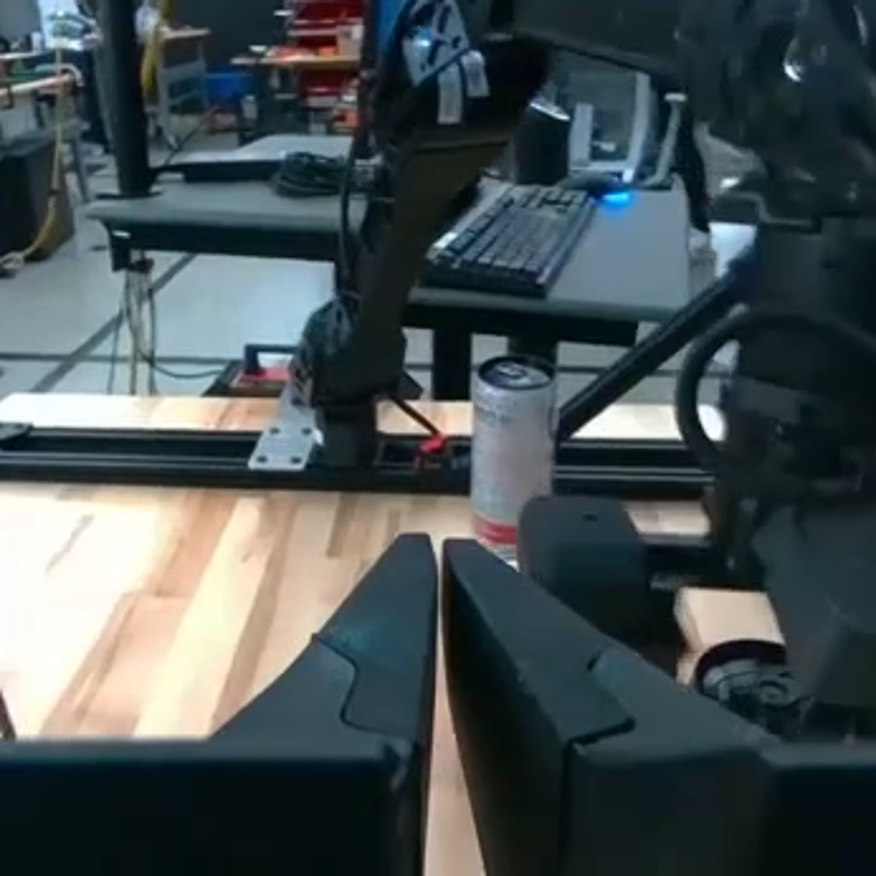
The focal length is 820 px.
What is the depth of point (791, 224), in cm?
24.7
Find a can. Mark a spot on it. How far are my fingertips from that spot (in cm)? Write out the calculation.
Where the fingertips would meet: pixel (437, 571), depth ≈ 11.0 cm
Can: pixel (515, 381), depth ≈ 55.0 cm
Ahead = object depth - fingertip depth = 55.0 - 11.0 = 44.0 cm
Right of the fingertips ≈ 9.3 cm
Down from the fingertips ≈ -5.0 cm
Distance = sqrt(ahead^2 + right^2 + down^2) = sqrt(44.0^2 + 9.3^2 + (-5.0)^2) = 45.2 cm
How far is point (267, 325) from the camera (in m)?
3.233
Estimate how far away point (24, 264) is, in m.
3.969
